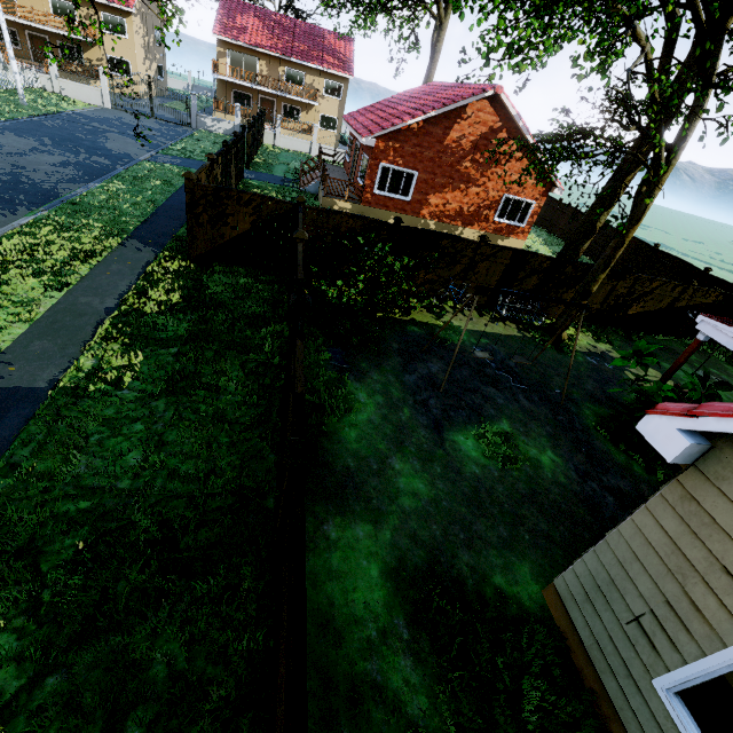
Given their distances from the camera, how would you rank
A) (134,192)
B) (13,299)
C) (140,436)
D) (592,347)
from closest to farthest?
(140,436)
(13,299)
(592,347)
(134,192)

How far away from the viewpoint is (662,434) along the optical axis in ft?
12.5

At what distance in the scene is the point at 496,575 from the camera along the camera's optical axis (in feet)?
18.3

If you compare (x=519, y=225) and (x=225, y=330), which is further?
(x=519, y=225)

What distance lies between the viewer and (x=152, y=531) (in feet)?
16.3

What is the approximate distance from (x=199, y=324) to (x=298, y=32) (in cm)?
4386

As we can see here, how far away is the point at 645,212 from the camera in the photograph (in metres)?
10.6

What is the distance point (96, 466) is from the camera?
5547 mm

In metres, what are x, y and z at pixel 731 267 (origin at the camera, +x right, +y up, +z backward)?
(39.84, 10.82, -40.03)

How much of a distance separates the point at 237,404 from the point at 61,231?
9364mm

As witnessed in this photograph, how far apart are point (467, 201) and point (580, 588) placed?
1911cm

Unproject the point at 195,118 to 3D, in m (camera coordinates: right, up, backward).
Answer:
(-14.11, 20.43, -30.20)

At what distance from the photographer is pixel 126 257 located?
1085 centimetres

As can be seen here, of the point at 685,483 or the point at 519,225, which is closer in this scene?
the point at 685,483

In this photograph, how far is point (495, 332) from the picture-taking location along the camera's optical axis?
12.4m

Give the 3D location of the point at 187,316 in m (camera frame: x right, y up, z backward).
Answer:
(-4.45, 1.24, -9.09)

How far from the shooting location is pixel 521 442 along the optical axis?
823 centimetres

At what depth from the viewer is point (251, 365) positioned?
812 centimetres

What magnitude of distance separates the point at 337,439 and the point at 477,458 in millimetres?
2908

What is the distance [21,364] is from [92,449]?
2.70m

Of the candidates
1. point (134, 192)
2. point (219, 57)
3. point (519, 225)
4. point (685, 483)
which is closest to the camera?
point (685, 483)

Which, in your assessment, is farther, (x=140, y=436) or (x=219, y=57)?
(x=219, y=57)

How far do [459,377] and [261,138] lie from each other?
99.8 ft
